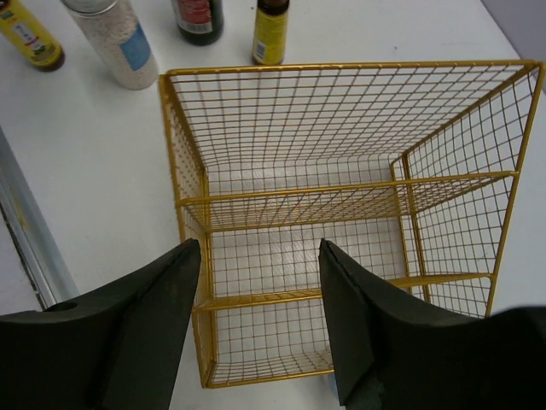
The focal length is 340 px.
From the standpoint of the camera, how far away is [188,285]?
128 mm

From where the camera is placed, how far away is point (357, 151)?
1.468ft

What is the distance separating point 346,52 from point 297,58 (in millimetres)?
73

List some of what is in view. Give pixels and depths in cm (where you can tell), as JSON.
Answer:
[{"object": "basket", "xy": [341, 196]}, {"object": "white cylinder", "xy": [115, 38], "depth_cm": 34.8}]

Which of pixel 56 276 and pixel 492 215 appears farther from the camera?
pixel 492 215

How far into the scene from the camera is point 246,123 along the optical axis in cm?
44.4

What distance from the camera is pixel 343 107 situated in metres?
0.461

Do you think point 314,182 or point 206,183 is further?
point 314,182

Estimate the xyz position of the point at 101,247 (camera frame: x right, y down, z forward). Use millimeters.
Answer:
(-209, 45, 405)

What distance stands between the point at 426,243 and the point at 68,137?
48.4cm

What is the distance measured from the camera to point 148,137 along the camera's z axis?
432 millimetres

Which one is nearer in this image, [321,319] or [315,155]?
[321,319]

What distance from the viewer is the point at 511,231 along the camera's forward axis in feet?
1.485

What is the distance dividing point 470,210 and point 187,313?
1.461 feet

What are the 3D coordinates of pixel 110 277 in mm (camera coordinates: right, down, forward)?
(-196, 81, 400)

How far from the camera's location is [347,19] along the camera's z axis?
0.486 meters

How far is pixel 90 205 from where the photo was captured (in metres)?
0.412

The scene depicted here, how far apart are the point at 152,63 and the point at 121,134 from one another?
9.9cm
